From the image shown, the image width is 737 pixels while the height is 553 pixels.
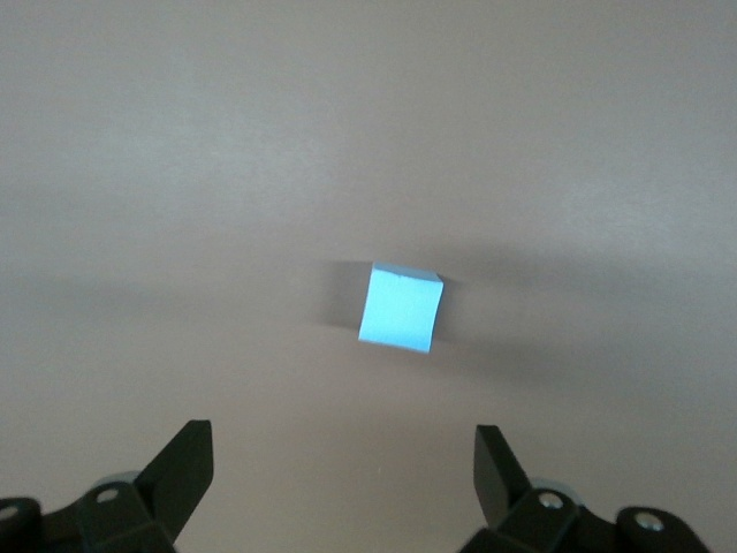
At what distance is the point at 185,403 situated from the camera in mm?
442

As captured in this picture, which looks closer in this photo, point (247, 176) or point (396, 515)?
point (247, 176)

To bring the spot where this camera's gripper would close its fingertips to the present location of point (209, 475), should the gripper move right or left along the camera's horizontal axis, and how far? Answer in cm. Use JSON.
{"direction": "left", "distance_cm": 4.5}

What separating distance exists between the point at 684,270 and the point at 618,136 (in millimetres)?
141

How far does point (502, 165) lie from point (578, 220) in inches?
3.45

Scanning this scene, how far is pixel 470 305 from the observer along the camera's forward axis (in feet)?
1.39

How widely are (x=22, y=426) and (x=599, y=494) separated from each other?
0.59 metres

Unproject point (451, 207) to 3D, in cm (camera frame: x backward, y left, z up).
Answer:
(-41.0, -7.3, 6.7)

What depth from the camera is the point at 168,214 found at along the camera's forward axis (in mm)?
413

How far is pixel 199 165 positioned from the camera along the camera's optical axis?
40.6 cm

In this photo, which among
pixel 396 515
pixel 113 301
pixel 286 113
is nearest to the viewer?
pixel 286 113

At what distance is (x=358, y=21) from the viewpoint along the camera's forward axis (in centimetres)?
38.5

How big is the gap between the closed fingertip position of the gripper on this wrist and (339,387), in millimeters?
278

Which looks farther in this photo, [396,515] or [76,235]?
[396,515]

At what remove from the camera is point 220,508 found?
460mm

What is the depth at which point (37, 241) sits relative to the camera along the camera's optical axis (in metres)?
0.42

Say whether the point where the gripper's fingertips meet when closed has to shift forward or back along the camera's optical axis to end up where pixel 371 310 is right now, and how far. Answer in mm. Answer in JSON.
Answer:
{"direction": "forward", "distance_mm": 200}

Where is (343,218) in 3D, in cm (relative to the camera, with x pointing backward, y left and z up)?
(-41.2, 2.6, 5.8)

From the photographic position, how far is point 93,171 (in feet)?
1.34

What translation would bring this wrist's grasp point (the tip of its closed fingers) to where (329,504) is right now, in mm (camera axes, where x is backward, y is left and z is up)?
(-294, 33, -167)

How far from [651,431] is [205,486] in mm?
452

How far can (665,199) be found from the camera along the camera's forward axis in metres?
0.41

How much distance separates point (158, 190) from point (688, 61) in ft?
1.59

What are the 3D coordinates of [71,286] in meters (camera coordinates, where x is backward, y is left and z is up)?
(-0.425, 0.288, -0.005)

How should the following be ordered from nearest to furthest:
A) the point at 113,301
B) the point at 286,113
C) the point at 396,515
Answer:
the point at 286,113 < the point at 113,301 < the point at 396,515

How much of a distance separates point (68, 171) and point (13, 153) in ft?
0.17

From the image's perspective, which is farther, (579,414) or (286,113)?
(579,414)
